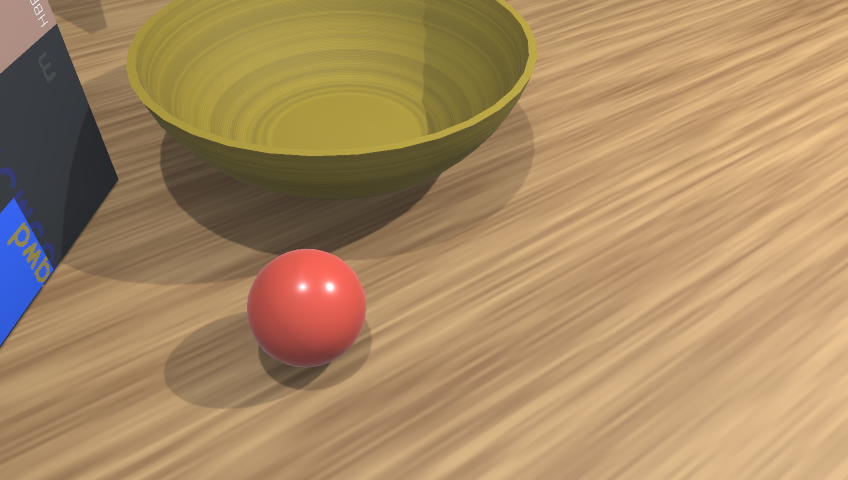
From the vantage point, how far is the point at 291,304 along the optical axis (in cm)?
17.1

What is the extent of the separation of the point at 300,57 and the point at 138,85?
0.099 m

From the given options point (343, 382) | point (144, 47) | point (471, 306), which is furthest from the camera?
point (144, 47)

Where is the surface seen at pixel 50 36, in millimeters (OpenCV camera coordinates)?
(-120, -65, 206)

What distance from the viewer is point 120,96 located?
29.9cm

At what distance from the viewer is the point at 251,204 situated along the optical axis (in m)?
0.246

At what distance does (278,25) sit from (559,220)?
15.9 centimetres

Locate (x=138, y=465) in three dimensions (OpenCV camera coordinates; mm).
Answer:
(-75, 60, 170)

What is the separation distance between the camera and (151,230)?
23.4cm

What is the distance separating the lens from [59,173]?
0.217 m

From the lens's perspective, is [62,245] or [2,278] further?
[62,245]

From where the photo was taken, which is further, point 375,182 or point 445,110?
point 445,110

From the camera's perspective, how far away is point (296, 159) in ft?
0.628

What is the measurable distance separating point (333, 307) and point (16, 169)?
110 mm

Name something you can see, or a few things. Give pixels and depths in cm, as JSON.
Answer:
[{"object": "bowl", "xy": [332, 87], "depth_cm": 29.9}]

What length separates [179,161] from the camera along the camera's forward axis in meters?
0.264

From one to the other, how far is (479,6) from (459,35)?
0.052 ft

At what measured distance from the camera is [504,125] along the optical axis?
0.288 metres
